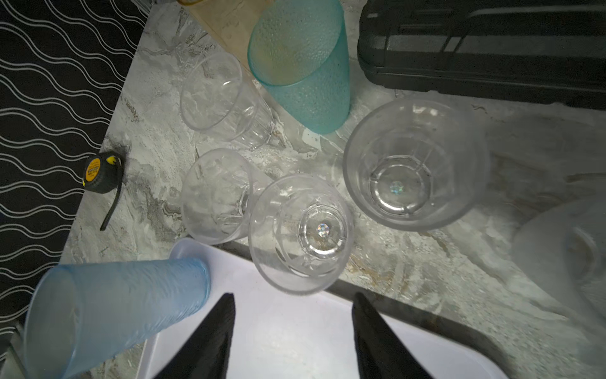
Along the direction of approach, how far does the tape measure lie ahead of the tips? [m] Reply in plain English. 0.278 metres more.
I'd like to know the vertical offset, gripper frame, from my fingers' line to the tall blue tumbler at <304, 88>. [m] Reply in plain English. That's 0.077 metres up, gripper frame.
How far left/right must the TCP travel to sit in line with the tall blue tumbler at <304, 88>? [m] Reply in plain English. From here, 0.006 metres right.
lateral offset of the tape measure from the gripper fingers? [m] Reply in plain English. 0.336 metres left.
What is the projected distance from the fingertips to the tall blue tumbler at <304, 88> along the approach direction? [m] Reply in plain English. I'd say 0.115 metres.
